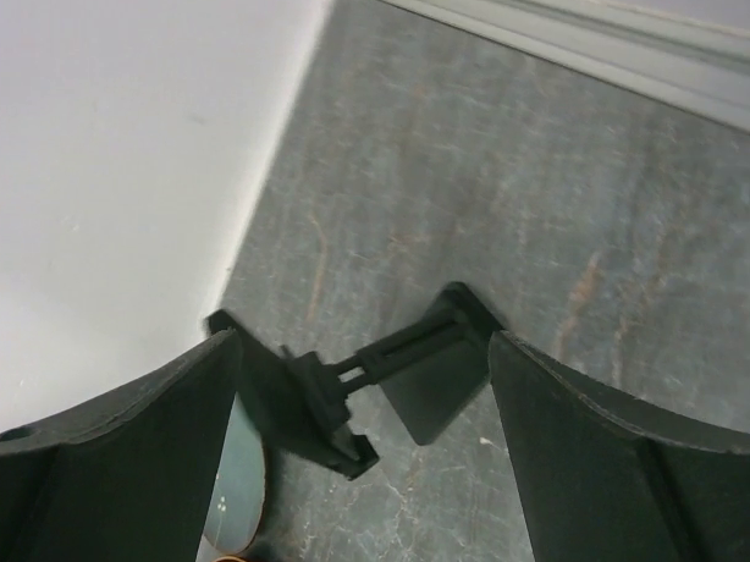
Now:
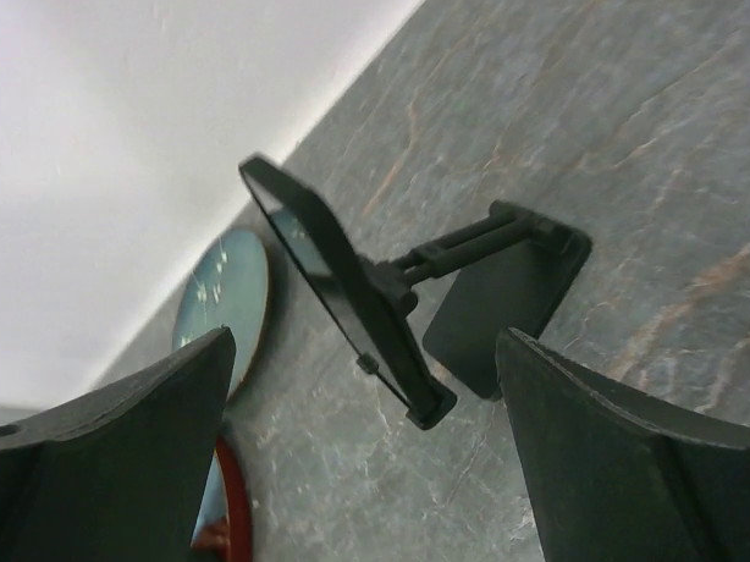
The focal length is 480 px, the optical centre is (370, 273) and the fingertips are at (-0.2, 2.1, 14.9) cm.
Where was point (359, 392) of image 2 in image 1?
[367, 476]
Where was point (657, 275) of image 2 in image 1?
[544, 300]
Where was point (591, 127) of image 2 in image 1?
[453, 197]
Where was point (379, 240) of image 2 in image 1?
[330, 337]
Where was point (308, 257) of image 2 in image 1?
[261, 418]
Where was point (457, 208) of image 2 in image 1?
[381, 292]
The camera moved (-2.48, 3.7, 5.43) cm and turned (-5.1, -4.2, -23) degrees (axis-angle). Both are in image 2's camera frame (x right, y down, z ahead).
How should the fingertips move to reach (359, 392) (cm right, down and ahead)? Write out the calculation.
Match in image 1: (367, 476)
Lens distortion: small
Without the rotation = (367, 476) rotated by (5.1, 4.2, 23) degrees = (333, 418)
Parallax in x = 333 - 359 = -26 px
Pixels from centre = 333 - 370 = -37 px
Depth = (focal length × move right - pixels from centre × move ahead) / parallax = (480 × (-2.48) - (-37) × 5.43) / (-26) = (-1190.4 - (-200.91)) / (-26) = -989.49 / (-26) = 38.1 cm
Right of the camera = (x - centre x) × depth / focal length = (359 - 370) × 38.1 / 480 = -0.9 cm
Down from the camera = (y - centre y) × depth / focal length = (392 - 273) × 38.1 / 480 = 9.4 cm
Offset = (right, down, depth) - fingertips = (-0.9, 9.4, 38.1) - (-0.2, 2.1, 14.9) = (-0.7, 7.3, 23.2) cm
Between the fingers? no
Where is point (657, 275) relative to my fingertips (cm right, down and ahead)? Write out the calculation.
Match in image 1: (544, 300)
Lens distortion: small
Without the rotation = (544, 300) rotated by (5.1, 4.2, 23) degrees = (566, 333)
Parallax in x = 566 - 657 = -91 px
Pixels from centre = 566 - 370 = 196 px
Depth = (focal length × move right - pixels from centre × move ahead) / parallax = (480 × (-2.48) - 196 × 5.43) / (-91) = (-1190.4 - 1064.28) / (-91) = -2254.68 / (-91) = 24.8 cm
Right of the camera ≈ 15.1 cm
Down from the camera ≈ 0.1 cm
Offset = (right, down, depth) - fingertips = (15.1, 0.1, 24.8) - (-0.2, 2.1, 14.9) = (15.3, -2.0, 9.9) cm
Between the fingers? no
